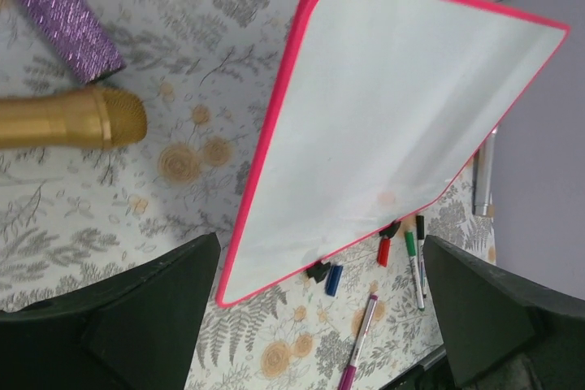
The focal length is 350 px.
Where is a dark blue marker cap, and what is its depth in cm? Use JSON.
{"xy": [335, 272], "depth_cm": 45.3}
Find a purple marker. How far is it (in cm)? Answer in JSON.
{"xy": [349, 371], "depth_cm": 46.4}
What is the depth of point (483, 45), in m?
0.29
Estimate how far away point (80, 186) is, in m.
0.28
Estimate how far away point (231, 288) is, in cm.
30.9
